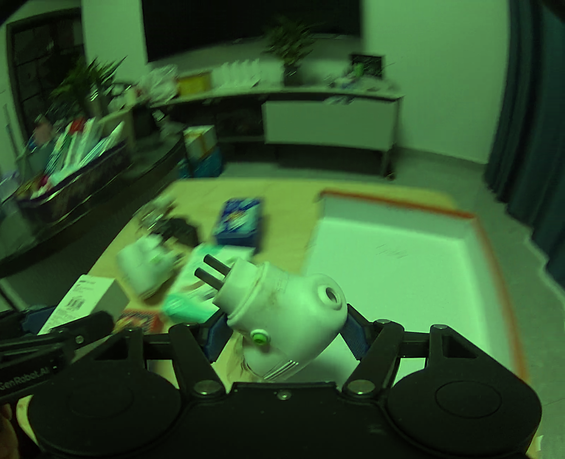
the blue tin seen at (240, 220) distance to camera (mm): 336
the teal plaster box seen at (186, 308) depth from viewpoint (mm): 236
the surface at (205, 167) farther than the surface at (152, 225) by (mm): 845
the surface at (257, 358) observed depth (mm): 112
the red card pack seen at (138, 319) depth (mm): 239
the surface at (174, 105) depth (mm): 1251
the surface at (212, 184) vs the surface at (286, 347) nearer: surface at (286, 347)
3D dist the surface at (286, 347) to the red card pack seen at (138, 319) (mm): 205
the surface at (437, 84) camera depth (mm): 1126
